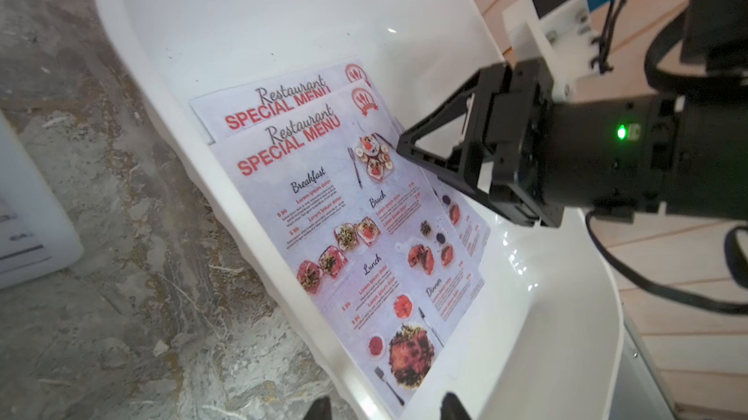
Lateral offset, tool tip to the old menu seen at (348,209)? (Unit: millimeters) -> left 26
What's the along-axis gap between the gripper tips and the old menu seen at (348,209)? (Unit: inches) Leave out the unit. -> 5.5
